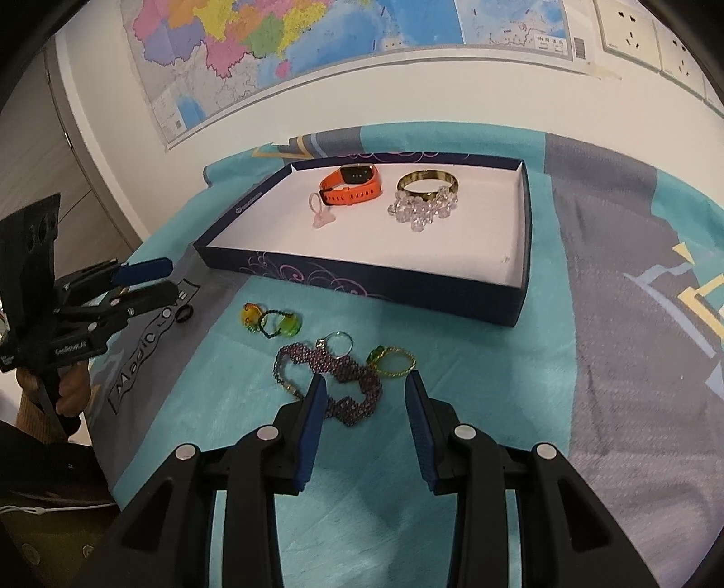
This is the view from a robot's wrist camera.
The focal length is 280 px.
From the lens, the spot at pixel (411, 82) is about 26.6 cm away.
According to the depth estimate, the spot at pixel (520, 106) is 22.6 cm from the camera.
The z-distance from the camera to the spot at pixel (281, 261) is 19.2 cm.
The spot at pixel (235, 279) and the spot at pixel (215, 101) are 46.6 cm apart.
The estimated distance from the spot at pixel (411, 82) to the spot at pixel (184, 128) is 56.8 cm.
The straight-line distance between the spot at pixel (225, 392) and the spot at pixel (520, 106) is 42.1 cm.
